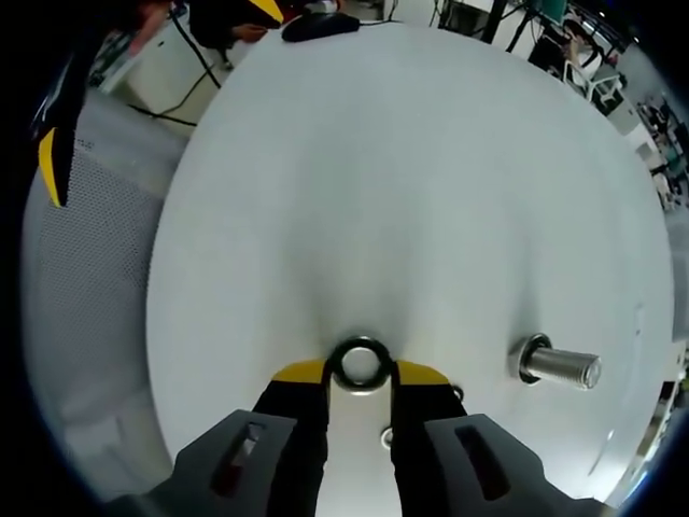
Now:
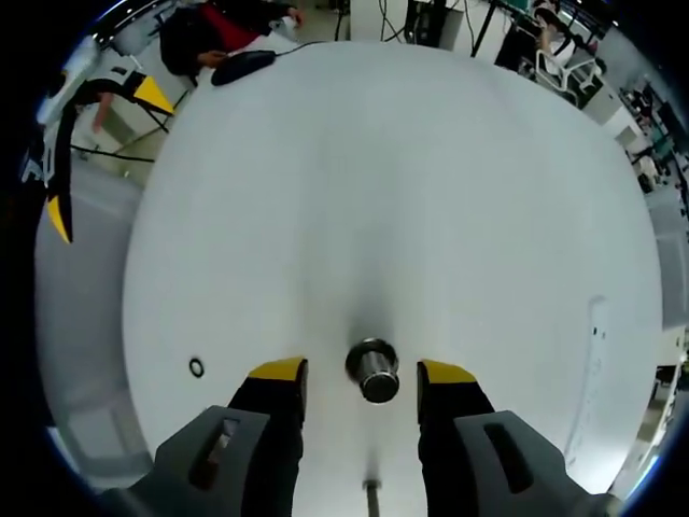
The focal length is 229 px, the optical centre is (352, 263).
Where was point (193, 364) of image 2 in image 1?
hidden
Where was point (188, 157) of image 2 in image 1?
[263, 103]
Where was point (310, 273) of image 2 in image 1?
[472, 262]
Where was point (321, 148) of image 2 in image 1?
[455, 123]
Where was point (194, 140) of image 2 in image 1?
[268, 87]
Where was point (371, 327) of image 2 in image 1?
[524, 325]
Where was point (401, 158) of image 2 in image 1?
[526, 154]
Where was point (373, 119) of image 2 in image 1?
[492, 108]
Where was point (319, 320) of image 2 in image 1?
[481, 319]
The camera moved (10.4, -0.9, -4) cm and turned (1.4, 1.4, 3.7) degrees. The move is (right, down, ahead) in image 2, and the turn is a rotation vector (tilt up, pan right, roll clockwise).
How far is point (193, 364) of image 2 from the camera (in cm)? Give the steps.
Match in image 1: hidden, so can't triangulate
Depth by eye ≈ 15.6 cm
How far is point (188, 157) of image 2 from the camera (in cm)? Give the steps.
Match in image 1: (263, 103)
Lens distortion: too large to triangulate
Depth by eye ≈ 20.4 cm
